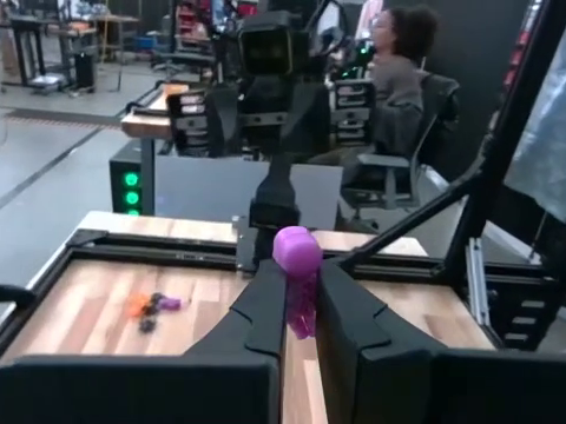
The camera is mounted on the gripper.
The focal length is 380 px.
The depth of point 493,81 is 9.9 ft.
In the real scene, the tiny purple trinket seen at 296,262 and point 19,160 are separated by 12.8 ft, point to point.
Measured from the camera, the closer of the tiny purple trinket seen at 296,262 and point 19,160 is the tiny purple trinket seen at 296,262.
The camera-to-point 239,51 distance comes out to 1.1 ft.
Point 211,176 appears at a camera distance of 5.3 ft.
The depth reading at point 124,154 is 7.2 ft.
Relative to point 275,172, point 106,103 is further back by 14.2 ft.
